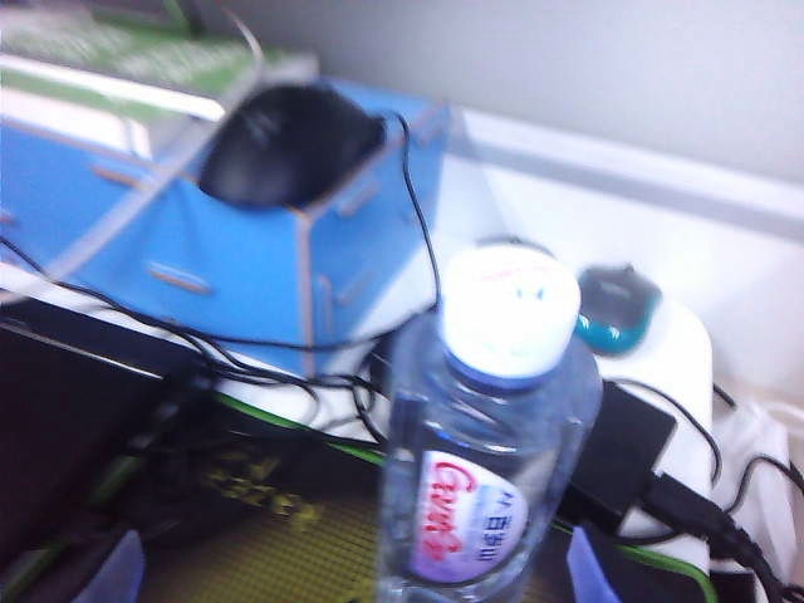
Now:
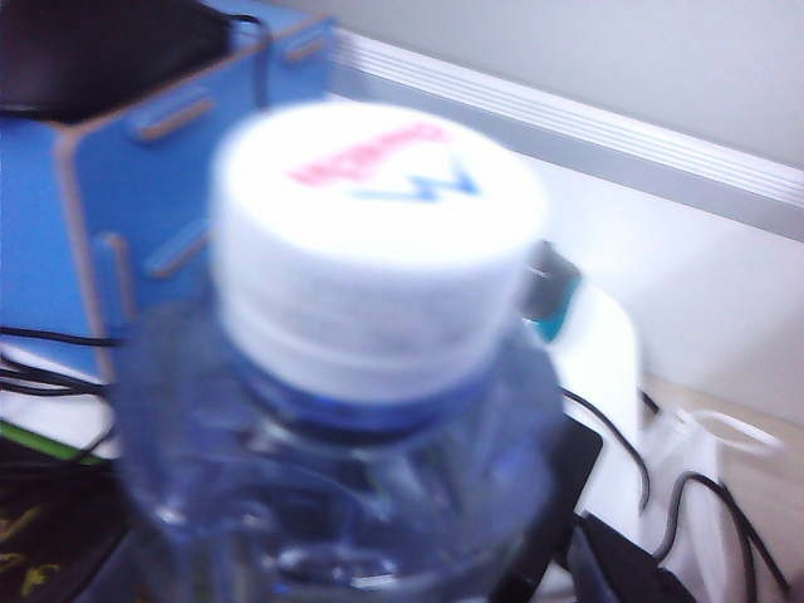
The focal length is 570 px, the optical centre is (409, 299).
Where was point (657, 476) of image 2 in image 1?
[729, 458]
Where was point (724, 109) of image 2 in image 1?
[777, 151]
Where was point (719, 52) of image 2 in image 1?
[768, 106]
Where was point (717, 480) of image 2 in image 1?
[786, 463]
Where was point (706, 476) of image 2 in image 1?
[775, 458]
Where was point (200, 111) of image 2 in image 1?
[369, 189]
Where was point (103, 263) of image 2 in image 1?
[317, 296]
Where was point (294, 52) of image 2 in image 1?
[425, 137]
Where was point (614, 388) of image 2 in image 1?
[690, 384]
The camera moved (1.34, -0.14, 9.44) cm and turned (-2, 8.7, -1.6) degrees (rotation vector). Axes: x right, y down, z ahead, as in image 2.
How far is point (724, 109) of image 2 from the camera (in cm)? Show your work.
Match in image 1: (777, 151)
Lens distortion: small
Without the rotation = (777, 151) rotated by (2, -8.7, 1.6) degrees = (671, 151)
Shift in x = 671 − 724 = -53 px
Pixels from centre = 671 − 409 = 262 px
Depth = (focal length × move right − pixels from centre × move ahead) ÷ shift = (570 × 1.34 − 262 × 9.44) ÷ (-53) = (763.8 − 2473.28) ÷ (-53) = -1709.48 ÷ (-53) = 32.3 cm
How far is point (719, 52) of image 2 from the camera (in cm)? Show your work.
Match in image 1: (768, 106)
Lens distortion: small
Without the rotation = (768, 106) rotated by (2, -8.7, 1.6) degrees = (665, 108)
Shift in y = 108 − 52 = 56 px
Pixels from centre = 108 − 299 = -191 px
Depth = (focal length × move down − pixels from centre × move ahead) ÷ shift = (570 × (-0.14) − (-191) × 9.44) ÷ 56 = (-79.8 − (-1803.04)) ÷ 56 = 1723.24 ÷ 56 = 30.8 cm
